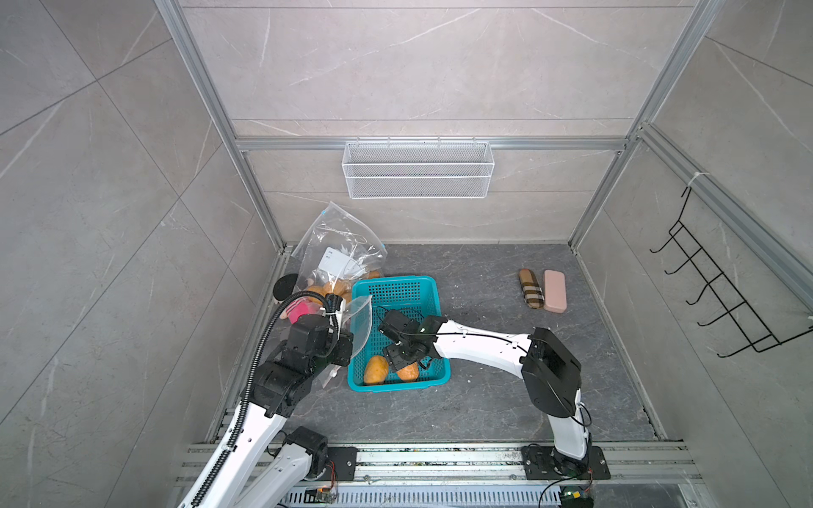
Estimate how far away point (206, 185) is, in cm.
82.9
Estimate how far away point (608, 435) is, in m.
0.799
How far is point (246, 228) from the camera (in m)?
1.043
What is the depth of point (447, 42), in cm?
74.8
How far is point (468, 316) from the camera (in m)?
1.027
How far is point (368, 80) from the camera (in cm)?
81.2
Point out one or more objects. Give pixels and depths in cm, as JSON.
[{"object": "brown cylindrical bottle", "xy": [533, 293], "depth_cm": 104.8}, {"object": "black wire hook rack", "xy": [759, 338], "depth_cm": 59.7}, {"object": "pink rectangular box", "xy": [555, 301], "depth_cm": 103.1}]
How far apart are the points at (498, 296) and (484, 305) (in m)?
0.067
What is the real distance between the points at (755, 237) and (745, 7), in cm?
48.8
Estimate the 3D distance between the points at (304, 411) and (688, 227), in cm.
109.7
